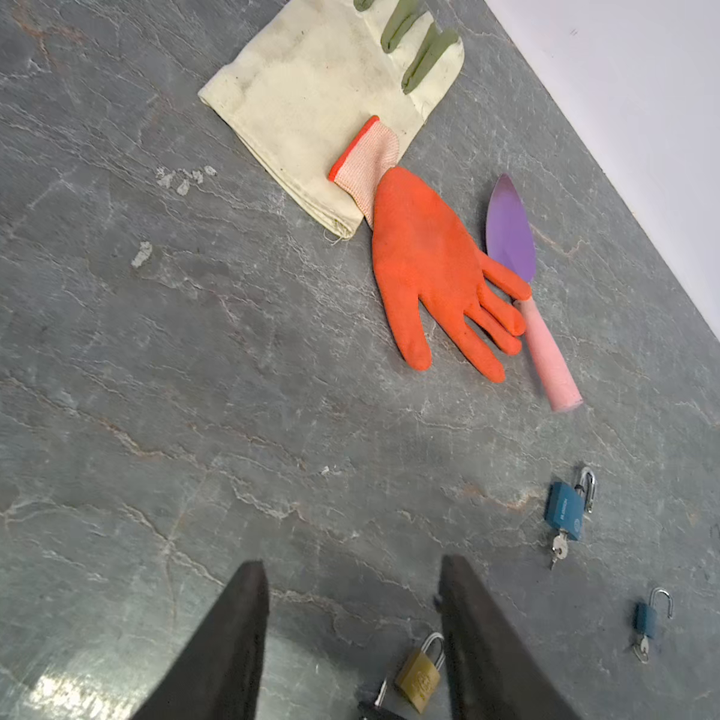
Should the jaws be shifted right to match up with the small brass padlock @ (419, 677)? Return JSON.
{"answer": true}
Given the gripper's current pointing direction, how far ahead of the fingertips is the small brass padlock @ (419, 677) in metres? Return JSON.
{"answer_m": 0.082}
